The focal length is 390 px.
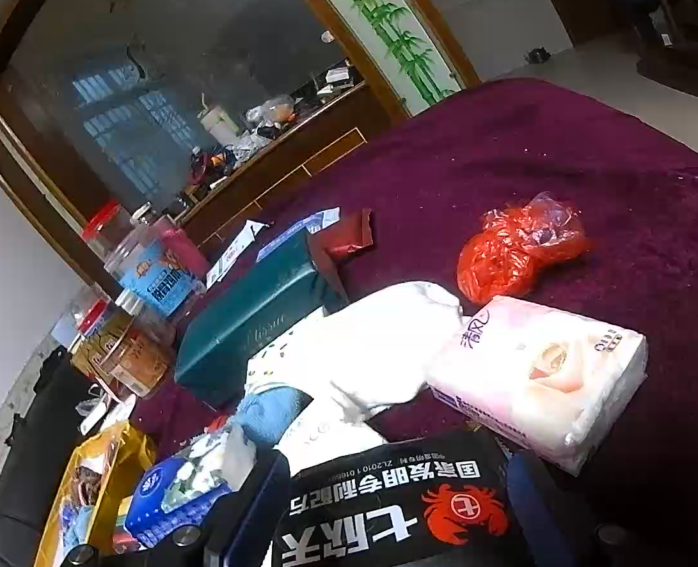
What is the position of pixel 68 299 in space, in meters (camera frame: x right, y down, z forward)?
(-1.428, 0.008, 1.630)

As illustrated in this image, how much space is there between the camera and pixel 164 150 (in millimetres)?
1512

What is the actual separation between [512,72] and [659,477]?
169.12 inches

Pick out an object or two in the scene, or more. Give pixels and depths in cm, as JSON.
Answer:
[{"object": "teal tissue box", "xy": [253, 316], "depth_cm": 27.2}, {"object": "crumpled red bag", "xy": [515, 254], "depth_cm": 17.4}, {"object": "pink tissue pack", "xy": [540, 380], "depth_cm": 12.0}, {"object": "wooden cabinet", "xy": [289, 162], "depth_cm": 120.5}, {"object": "blue basket", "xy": [171, 502], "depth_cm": 15.8}, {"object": "black soft pack", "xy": [393, 527], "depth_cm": 10.1}]

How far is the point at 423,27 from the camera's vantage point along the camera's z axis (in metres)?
1.065

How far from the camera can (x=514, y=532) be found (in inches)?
3.67

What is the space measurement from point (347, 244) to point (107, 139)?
63.85 inches

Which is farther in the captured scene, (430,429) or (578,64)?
(578,64)

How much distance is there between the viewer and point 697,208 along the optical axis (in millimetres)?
149

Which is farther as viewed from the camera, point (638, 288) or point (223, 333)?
point (223, 333)

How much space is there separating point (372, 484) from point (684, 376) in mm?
123

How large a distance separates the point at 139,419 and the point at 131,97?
63.50 inches

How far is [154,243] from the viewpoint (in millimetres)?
575

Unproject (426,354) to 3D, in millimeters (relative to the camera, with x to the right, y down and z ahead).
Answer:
(36, 33, 179)

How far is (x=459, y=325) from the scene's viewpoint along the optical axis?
0.589ft

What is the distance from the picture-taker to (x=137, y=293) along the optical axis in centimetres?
55.8

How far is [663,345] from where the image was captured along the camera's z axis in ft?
0.390
